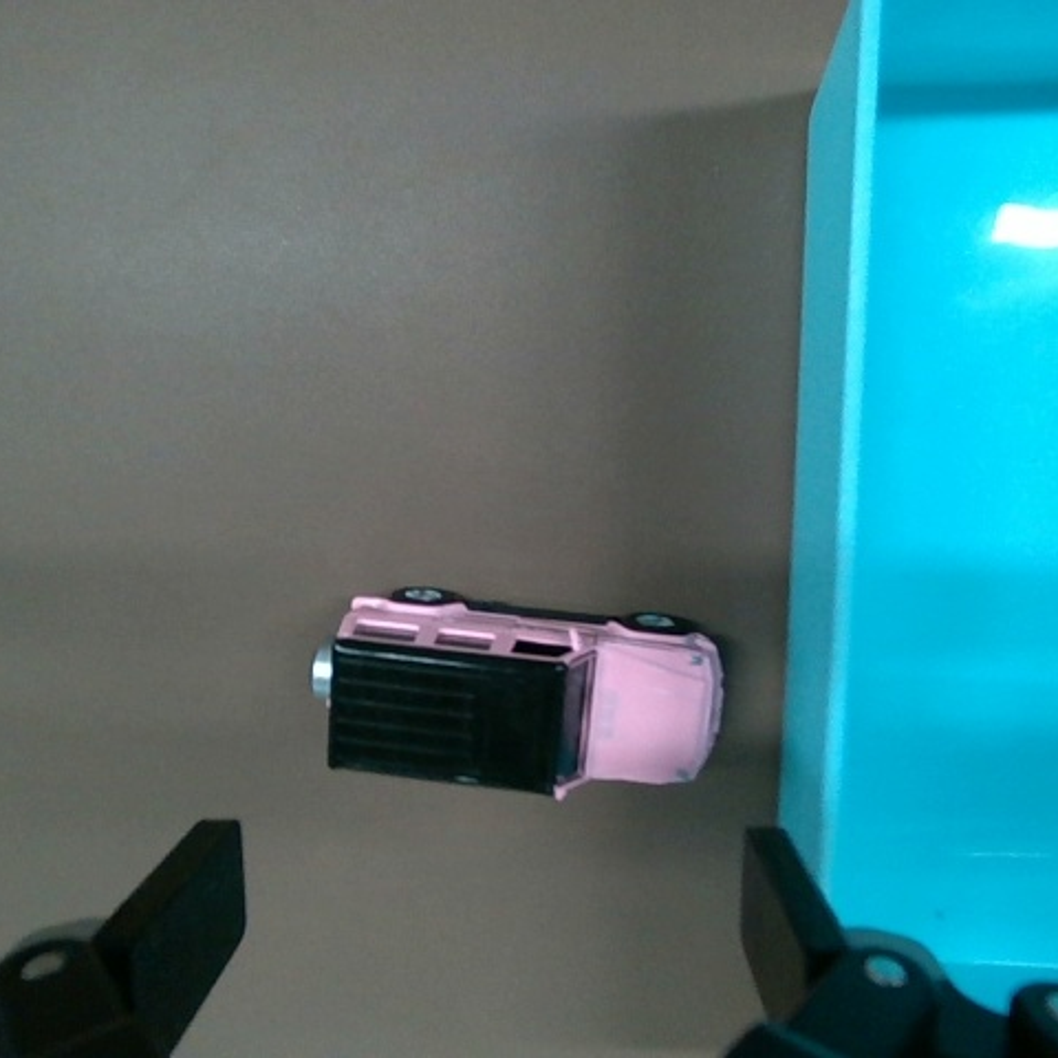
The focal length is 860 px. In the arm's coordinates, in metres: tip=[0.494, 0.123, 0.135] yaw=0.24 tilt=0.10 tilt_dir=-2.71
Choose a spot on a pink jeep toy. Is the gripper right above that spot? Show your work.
Pink jeep toy: at (519, 710)
Where the gripper would land: (545, 694)
Gap right in the picture ≈ -0.008 m
Gap up in the picture ≈ -0.005 m
Picture right, in the arm's axes = (cos(yaw), sin(yaw)) = (cos(0.24), sin(0.24)) = (0.971, 0.238)
Picture up, in the arm's axes = (-sin(yaw), cos(yaw)) = (-0.238, 0.971)
Move = gap right × picture right + gap up × picture up = -0.008 × (0.971, 0.238) + (-0.005) × (-0.238, 0.971) = (-0.007, -0.007) m
Target = tip + move = (0.494, 0.123) + (-0.007, -0.007) = (0.487, 0.116) m
Distance to move = √((-0.007)² + (-0.007)²) = 0.010 m
Lined up (within 0.02 m)? 0.010 < 0.02, so yes
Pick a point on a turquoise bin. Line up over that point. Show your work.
Turquoise bin: at (1015, 554)
Where the gripper would land: (545, 694)
Gap right in the picture ≈ 0.152 m
Gap up in the picture ≈ 0.034 m
Picture right, in the arm's axes = (cos(yaw), sin(yaw)) = (cos(0.24), sin(0.24)) = (0.971, 0.238)
Picture up, in the arm's axes = (-sin(yaw), cos(yaw)) = (-0.238, 0.971)
Move = gap right × picture right + gap up × picture up = 0.152 × (0.971, 0.238) + 0.034 × (-0.238, 0.971) = (0.140, 0.069) m
Target = tip + move = (0.494, 0.123) + (0.140, 0.069) = (0.634, 0.192) m
Distance to move = √(0.140² + 0.069²) = 0.156 m
Lined up before the move (within 0.02 m)? 0.156 ≥ 0.02, so no
